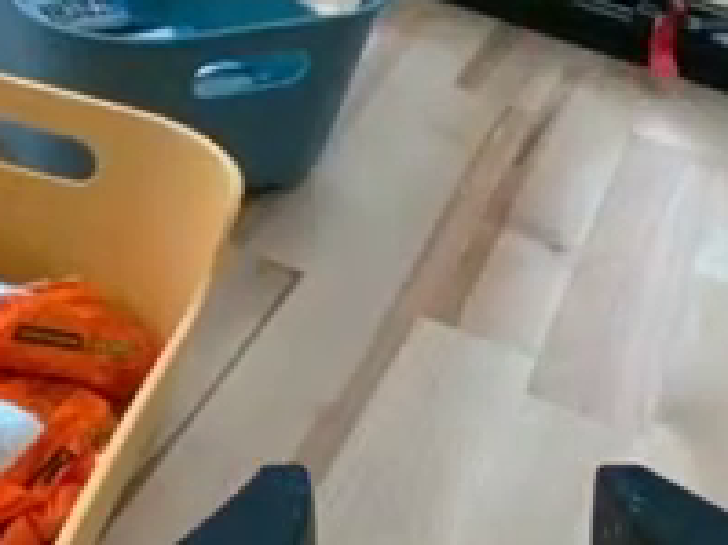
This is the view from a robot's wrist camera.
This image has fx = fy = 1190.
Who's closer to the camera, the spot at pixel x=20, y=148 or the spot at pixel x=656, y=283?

the spot at pixel x=20, y=148

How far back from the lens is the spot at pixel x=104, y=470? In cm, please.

around 26.2 cm

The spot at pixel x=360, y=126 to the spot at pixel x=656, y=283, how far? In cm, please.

around 14.7 cm

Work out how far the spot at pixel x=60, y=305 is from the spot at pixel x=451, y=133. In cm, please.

around 25.8 cm

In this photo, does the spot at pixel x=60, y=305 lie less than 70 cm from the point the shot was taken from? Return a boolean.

true

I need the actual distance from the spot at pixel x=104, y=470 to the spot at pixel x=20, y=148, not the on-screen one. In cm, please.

around 12.8 cm

